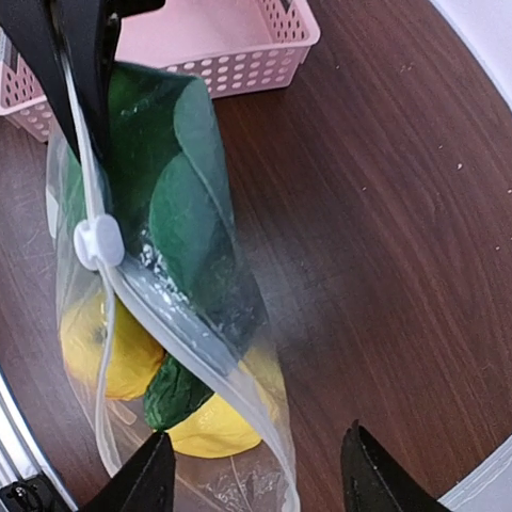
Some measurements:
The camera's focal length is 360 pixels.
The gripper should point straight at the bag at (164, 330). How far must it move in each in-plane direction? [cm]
left by 2.6 centimeters and up by 2.8 centimeters

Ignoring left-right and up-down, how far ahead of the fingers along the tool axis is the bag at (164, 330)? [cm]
around 1.9 centimeters

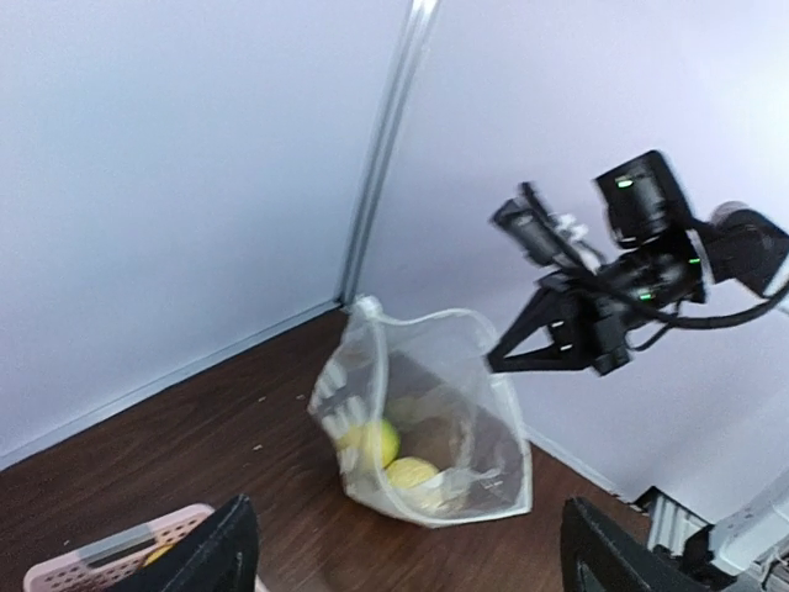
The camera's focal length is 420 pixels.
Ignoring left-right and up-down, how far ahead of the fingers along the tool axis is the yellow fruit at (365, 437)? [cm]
around 18.5 centimeters

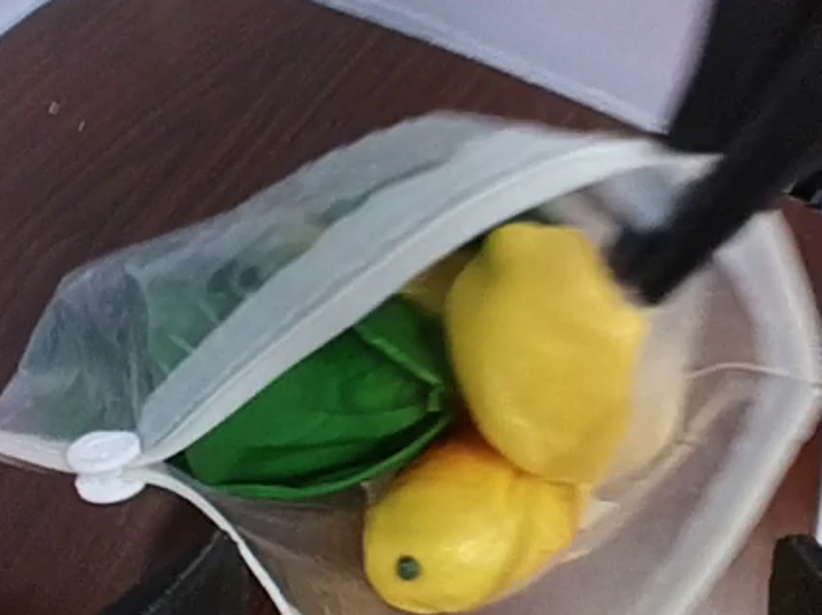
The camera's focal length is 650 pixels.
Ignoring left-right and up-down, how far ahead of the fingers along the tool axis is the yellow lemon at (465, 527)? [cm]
around 5.5 centimeters

